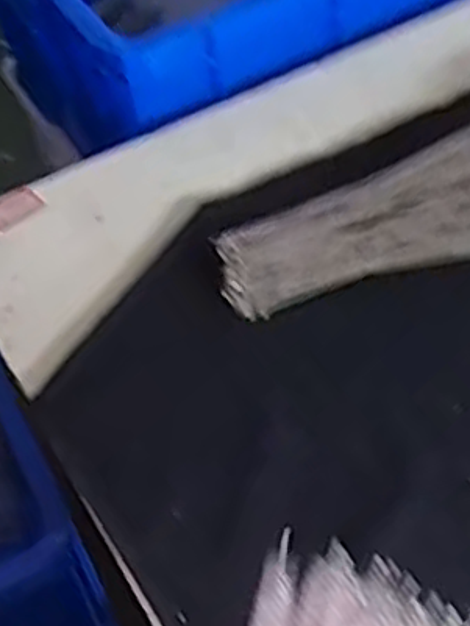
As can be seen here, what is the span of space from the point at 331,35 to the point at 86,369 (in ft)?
1.114

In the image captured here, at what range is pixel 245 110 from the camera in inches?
26.05

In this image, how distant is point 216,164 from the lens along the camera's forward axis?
0.630 metres

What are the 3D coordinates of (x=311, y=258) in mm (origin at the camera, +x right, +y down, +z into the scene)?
(46, -33, 556)

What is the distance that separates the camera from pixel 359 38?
2.354 feet

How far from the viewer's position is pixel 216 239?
0.568 meters

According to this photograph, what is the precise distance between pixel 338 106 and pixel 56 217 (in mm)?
209

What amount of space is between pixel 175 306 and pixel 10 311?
108mm

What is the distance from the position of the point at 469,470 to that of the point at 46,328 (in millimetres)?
261

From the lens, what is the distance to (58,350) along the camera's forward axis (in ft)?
1.819

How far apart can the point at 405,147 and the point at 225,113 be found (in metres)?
0.134

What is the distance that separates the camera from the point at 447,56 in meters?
0.677

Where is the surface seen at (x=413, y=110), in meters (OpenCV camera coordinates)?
(0.126, -0.143, 0.651)

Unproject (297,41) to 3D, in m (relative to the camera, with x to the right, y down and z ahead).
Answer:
(0.048, -0.206, 0.709)

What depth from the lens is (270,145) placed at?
0.635 meters

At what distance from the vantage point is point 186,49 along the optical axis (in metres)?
0.682

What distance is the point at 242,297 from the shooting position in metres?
0.544
